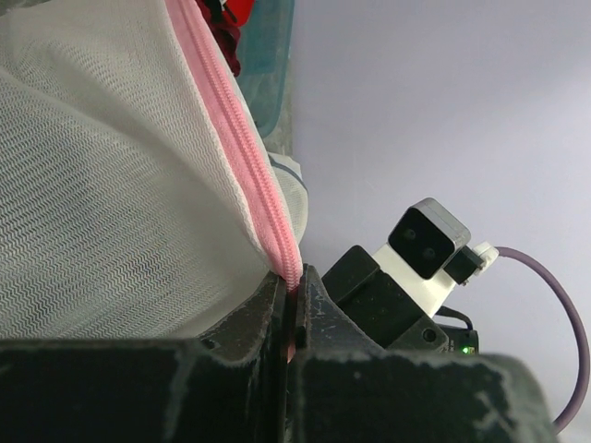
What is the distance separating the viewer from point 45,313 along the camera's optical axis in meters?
0.15

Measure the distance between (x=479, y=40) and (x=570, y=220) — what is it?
1.109 ft

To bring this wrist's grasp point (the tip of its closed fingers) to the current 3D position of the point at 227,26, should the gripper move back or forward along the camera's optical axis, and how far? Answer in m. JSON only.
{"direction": "forward", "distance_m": 0.334}

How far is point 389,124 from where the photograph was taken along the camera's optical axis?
74.5 centimetres

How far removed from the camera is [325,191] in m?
0.81

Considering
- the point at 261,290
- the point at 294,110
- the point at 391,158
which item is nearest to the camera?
the point at 261,290

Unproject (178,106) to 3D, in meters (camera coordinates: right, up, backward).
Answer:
(-0.042, 0.042, -0.147)

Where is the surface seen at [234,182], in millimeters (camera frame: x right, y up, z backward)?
(-20, 13, -133)

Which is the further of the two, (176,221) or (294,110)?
(294,110)

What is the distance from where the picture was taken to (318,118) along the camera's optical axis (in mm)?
809

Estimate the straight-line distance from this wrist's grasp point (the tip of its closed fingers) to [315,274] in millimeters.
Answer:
22

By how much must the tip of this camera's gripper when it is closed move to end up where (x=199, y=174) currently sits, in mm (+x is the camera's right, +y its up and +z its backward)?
(-38, 36, -5)

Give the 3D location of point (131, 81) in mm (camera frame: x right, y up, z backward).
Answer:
(-61, 53, -152)

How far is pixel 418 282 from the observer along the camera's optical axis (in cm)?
27.3

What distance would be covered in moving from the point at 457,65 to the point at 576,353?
532mm

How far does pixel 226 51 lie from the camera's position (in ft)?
1.58

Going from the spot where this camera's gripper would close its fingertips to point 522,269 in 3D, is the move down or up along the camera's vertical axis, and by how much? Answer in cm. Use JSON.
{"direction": "down", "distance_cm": 6.3}

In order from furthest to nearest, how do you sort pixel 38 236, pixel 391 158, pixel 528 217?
1. pixel 391 158
2. pixel 528 217
3. pixel 38 236

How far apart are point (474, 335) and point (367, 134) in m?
0.52

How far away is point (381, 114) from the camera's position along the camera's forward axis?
74.9 centimetres

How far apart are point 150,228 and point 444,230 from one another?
0.593 feet

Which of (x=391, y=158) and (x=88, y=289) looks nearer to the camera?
(x=88, y=289)

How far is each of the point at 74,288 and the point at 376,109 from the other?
0.69m

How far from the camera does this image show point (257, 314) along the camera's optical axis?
0.308 ft

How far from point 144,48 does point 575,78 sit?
697 mm

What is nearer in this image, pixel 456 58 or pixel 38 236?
pixel 38 236

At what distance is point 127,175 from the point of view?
0.522 ft
